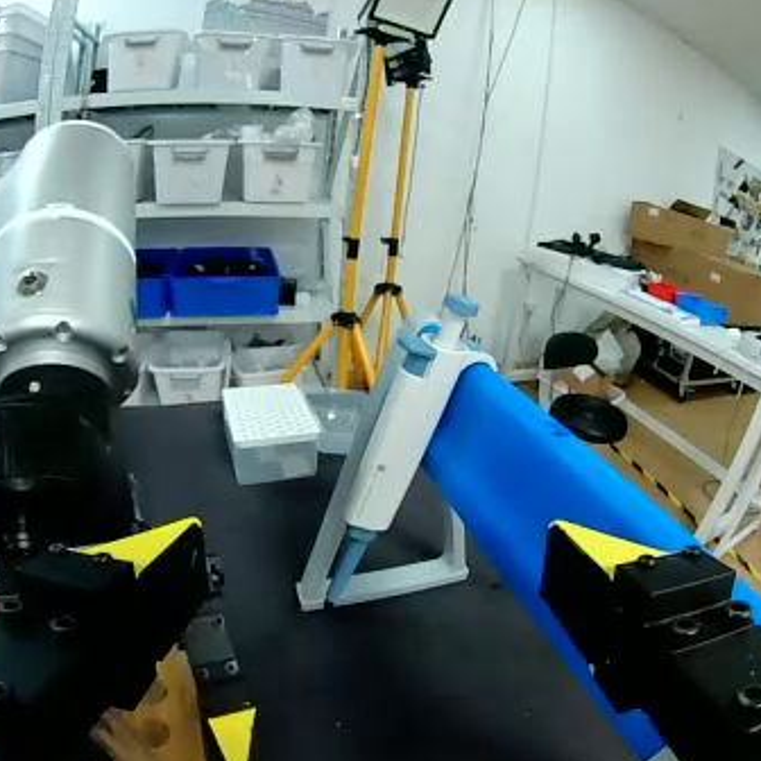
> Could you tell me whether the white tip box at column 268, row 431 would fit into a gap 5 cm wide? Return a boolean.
false
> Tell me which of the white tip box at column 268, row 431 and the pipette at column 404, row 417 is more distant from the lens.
the white tip box
